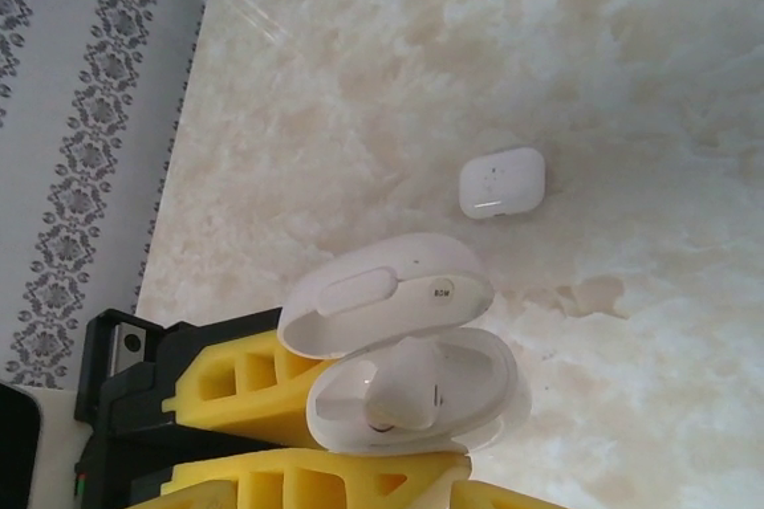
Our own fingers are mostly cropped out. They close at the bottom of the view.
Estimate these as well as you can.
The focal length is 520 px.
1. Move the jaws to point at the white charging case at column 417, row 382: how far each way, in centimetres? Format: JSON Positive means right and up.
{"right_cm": 1.5, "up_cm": 1.5}
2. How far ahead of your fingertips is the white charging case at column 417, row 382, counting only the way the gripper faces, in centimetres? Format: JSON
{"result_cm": 1.8}
